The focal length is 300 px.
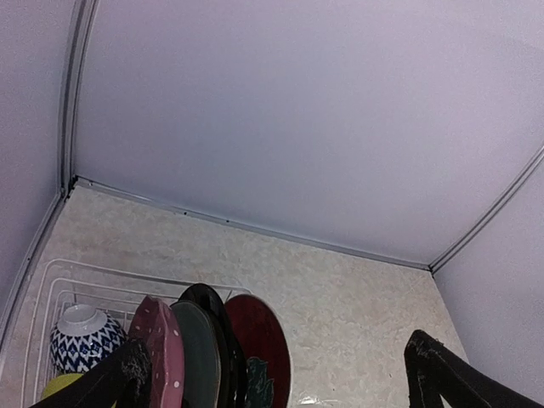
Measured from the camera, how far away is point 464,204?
2.614ft

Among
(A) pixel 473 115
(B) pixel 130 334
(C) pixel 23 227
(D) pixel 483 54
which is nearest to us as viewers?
(B) pixel 130 334

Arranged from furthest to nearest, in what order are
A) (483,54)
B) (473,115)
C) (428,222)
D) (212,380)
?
(428,222), (473,115), (483,54), (212,380)

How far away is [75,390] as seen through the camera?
5.6 cm

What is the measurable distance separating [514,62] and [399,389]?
0.803 meters

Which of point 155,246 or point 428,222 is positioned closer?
point 155,246

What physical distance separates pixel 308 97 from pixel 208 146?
0.714ft

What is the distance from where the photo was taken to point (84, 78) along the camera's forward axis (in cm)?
44.2

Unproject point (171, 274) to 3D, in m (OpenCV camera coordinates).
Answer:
(-0.189, 0.129, 0.528)

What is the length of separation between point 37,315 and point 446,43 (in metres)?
0.875

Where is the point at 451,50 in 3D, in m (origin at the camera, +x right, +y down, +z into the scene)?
(0.363, -0.312, 0.479)

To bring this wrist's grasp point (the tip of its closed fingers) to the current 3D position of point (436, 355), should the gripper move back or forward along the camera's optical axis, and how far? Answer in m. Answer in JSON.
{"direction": "back", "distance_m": 0.021}

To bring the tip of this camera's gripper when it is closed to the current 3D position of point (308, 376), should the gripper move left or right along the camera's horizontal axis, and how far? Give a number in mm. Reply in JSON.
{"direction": "right", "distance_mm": 64}

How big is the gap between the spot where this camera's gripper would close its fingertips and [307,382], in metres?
0.477

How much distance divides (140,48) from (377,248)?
2.668 ft

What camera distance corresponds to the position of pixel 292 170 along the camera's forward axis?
0.647 metres

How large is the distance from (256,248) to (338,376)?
13.11 inches

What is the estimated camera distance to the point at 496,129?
62.0 cm

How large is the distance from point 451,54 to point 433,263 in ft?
2.535

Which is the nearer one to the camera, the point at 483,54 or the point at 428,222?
the point at 483,54

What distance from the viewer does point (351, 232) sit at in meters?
0.810

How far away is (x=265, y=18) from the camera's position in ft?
1.401

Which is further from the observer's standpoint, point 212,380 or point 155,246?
point 155,246

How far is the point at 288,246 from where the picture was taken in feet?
2.401

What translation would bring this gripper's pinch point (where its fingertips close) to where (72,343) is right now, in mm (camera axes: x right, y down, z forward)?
(-231, 109, 172)

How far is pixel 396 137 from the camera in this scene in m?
0.615

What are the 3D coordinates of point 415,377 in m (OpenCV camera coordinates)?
(0.049, 0.060, 0.084)
